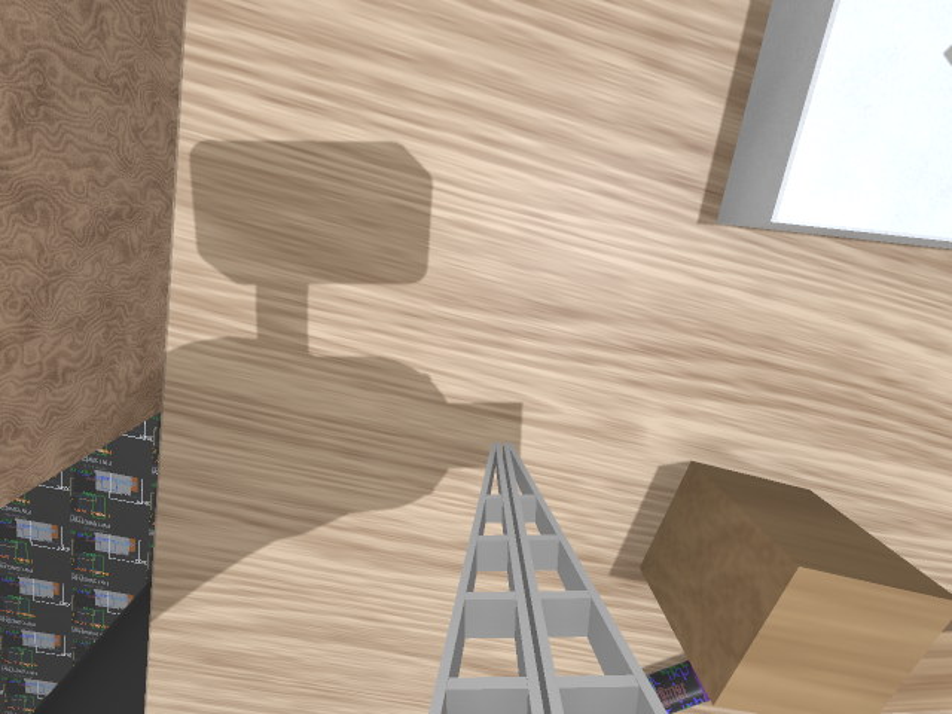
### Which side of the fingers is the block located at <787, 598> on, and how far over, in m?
Right by 0.072 meters.

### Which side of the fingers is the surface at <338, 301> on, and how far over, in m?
Left by 0.052 meters.

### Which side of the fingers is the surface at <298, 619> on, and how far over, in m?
Left by 0.080 meters.

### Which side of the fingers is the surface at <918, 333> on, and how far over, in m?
Right by 0.144 meters.

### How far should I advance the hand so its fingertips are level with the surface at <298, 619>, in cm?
1.4 centimeters.

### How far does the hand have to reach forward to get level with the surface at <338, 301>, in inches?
0.5 inches.

